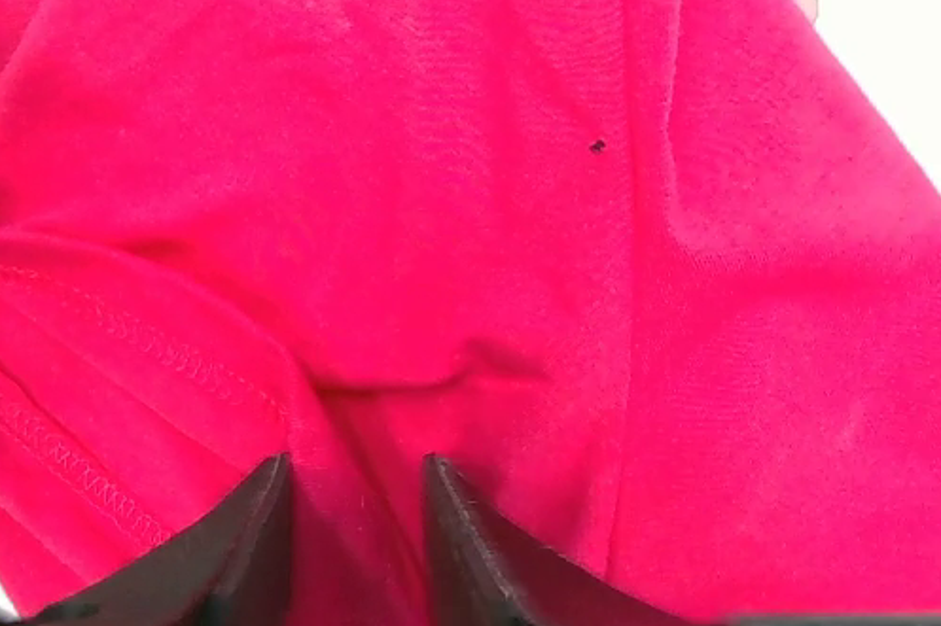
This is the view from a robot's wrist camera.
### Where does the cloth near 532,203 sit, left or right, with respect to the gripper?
right

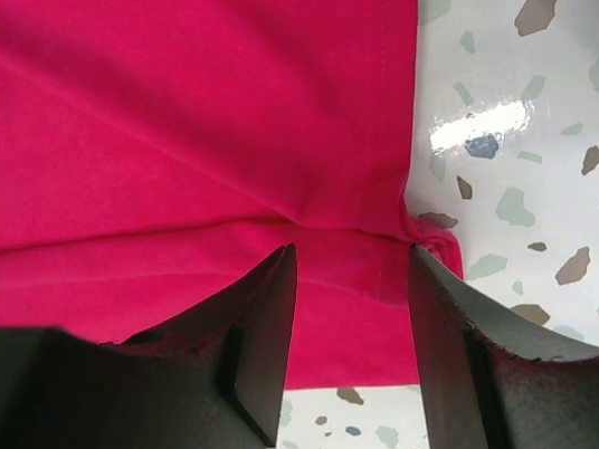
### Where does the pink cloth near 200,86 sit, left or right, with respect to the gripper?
left

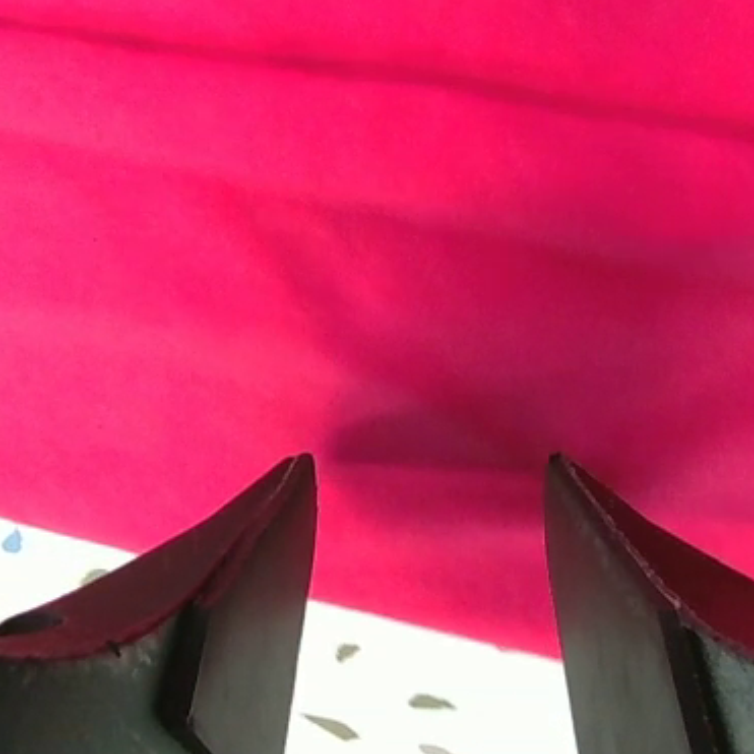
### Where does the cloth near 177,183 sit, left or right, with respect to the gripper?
left

